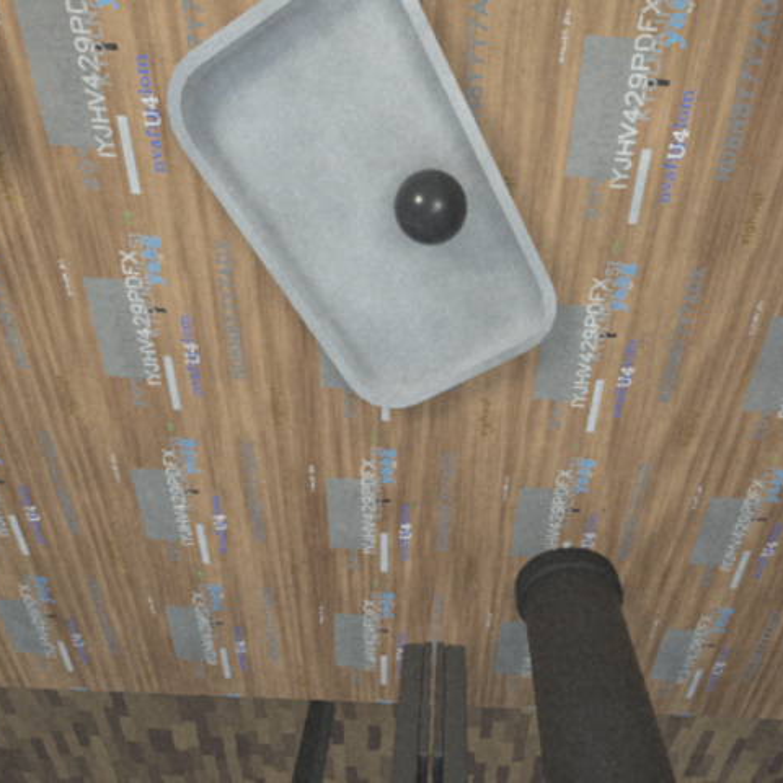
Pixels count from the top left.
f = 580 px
The lateral shift required before the jaws line up with the ball is 0.9 cm left.
The ball sits 31.0 cm from the camera.
Compared with the jaws, the tray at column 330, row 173 is off to the left.
For a straight-on approach to the spot at column 402, row 141, shift the end effector 2.6 cm left and 7.3 cm up.
The fingertips would come level with the tray after a forward move of 28.0 cm.
In the gripper frame, the vertical correction needed to align with the tray is 5.5 cm up.
For the spot at column 664, row 568 versus the spot at column 669, row 80, the item nearer the tool tip is the spot at column 669, row 80.
